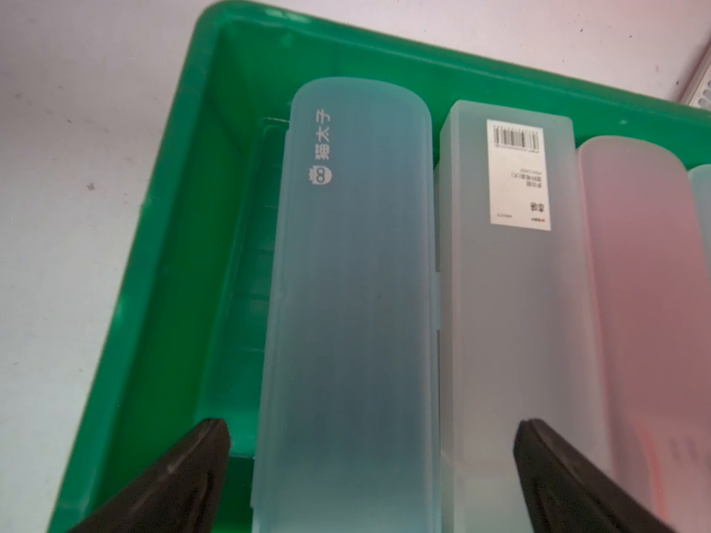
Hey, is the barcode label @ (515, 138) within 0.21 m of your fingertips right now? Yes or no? yes
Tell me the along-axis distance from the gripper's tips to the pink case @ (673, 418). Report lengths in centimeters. 4 cm in the pointing direction.
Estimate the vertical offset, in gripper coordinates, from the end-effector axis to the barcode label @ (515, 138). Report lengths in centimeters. It's 7 cm up in the gripper's frame.
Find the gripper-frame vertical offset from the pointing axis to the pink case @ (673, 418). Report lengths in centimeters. Shift 4 cm down.
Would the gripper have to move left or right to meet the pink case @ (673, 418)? Right, I think.
